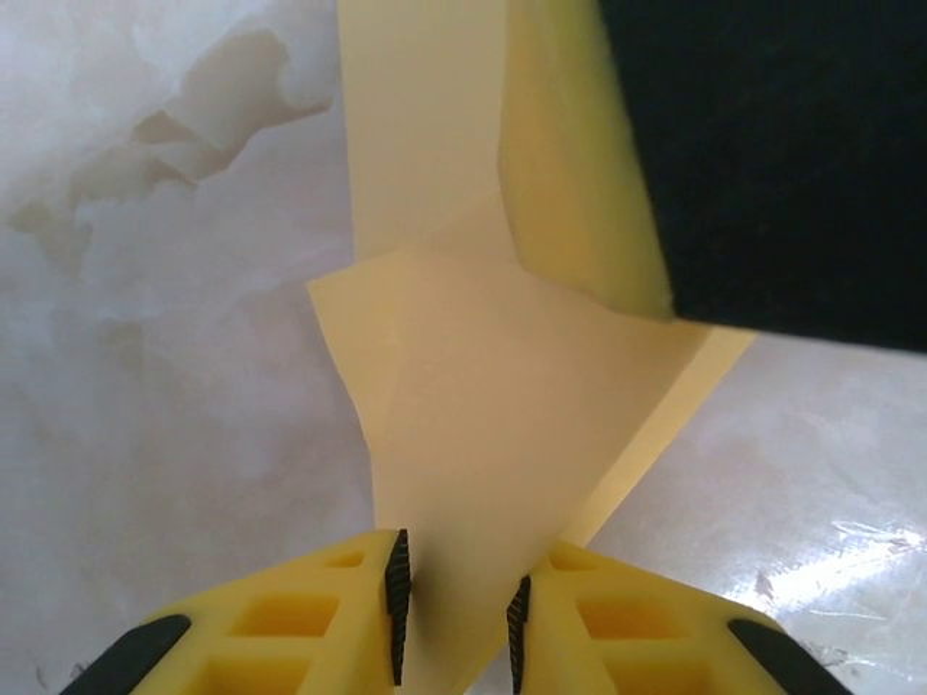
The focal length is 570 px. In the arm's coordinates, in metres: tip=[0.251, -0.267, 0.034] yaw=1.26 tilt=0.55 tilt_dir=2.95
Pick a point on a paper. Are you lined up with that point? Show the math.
Paper: pixel (480, 406)
Going straight down, the gripper lands at: (458, 560)
Offset right in the image ≈ 0.003 m
Offset up in the image ≈ 0.025 m
Image right, in the arm's axes = (cos(yaw), sin(yaw)) = (cos(1.26), sin(1.26)) = (0.306, 0.952)
Image up, in the arm's axes = (-sin(yaw), cos(yaw)) = (-0.952, 0.306)
Move = offset right * image right + offset up * image up = 0.003 * (0.306, 0.952) + 0.025 * (-0.952, 0.306) = (-0.023, 0.011) m
Goal = tip + move = (0.251, -0.267) + (-0.023, 0.011) = (0.228, -0.256) m
Distance to move = sqrt((-0.023)^2 + 0.011^2) = 0.025 m
Lined up (within 0.02 m)? 0.025 >= 0.02, so no
